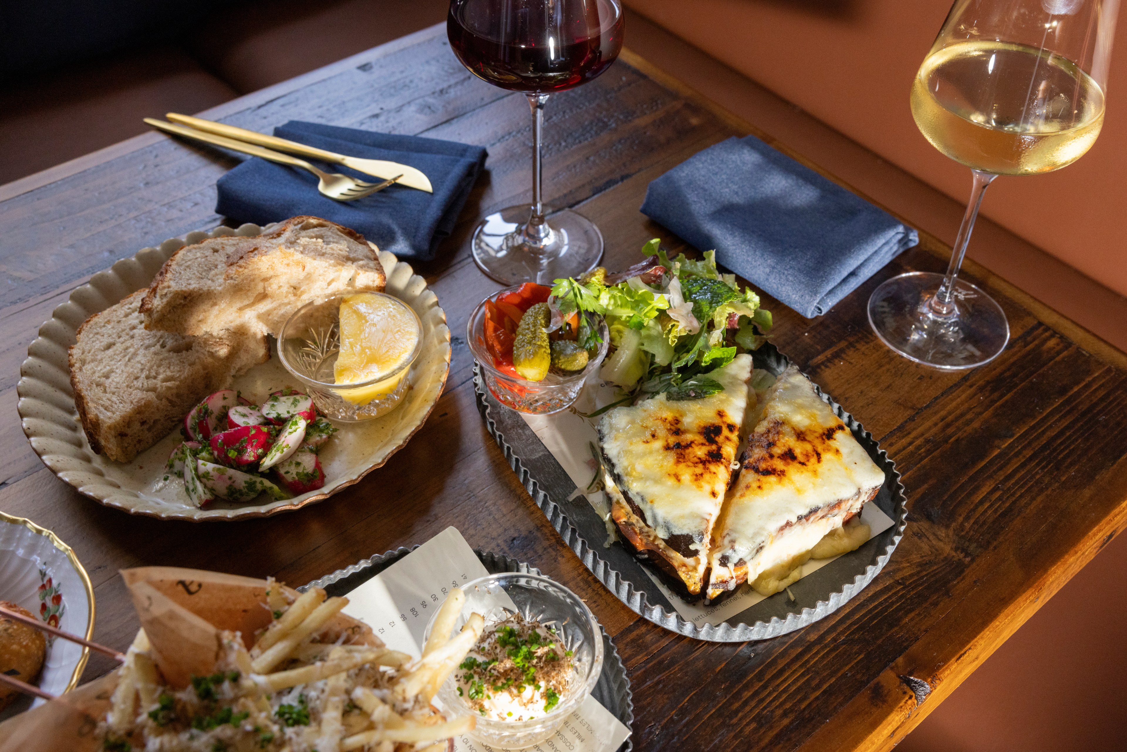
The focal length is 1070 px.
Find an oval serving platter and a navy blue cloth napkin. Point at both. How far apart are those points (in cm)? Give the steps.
Oval serving platter: pixel (636, 576), depth: about 56.2 cm
Navy blue cloth napkin: pixel (777, 223), depth: about 74.8 cm
Gap across the image: about 23.9 cm
Depth gap = 74.8 - 56.2 = 18.6 cm
Distance = sqrt(gap across the image^2 + depth gap^2) = sqrt(23.9^2 + 18.6^2) = 30.3 cm
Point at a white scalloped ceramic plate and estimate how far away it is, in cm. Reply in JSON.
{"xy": [260, 380], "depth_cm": 66.2}
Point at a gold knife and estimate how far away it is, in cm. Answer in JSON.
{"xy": [311, 151], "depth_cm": 78.0}
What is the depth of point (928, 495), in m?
0.62
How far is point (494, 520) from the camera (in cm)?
59.8
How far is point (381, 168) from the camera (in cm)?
77.3
